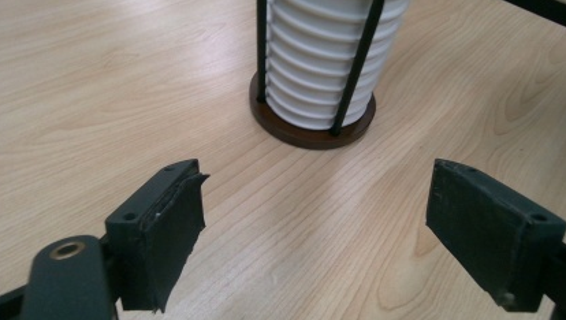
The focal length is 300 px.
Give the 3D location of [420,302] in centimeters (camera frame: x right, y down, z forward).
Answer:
(7.9, 8.2, 16.9)

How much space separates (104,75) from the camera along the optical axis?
253mm

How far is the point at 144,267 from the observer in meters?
0.066

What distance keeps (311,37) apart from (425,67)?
0.197m

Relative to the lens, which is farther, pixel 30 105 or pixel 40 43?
pixel 40 43

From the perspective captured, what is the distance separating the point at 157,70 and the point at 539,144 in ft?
1.126

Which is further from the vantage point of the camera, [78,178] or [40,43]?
[40,43]

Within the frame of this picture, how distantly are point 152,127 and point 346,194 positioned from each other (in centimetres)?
15.2

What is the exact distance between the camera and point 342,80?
0.188m

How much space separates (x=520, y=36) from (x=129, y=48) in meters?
0.459

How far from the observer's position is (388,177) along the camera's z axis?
220 mm

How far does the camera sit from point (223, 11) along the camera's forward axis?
0.335 meters

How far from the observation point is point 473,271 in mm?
78

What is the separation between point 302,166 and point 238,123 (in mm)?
63

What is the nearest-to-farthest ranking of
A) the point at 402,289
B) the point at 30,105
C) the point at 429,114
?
the point at 402,289, the point at 30,105, the point at 429,114

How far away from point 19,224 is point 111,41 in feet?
0.614

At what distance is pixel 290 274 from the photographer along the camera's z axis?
17.2cm

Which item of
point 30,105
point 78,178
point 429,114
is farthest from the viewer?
point 429,114

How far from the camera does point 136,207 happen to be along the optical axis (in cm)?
6.9

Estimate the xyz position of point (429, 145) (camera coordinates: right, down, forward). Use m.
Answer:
(0.121, -0.012, 0.244)

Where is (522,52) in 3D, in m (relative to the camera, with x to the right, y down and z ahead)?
(0.286, -0.128, 0.350)

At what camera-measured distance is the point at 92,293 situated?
5.0 cm

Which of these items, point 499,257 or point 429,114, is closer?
point 499,257
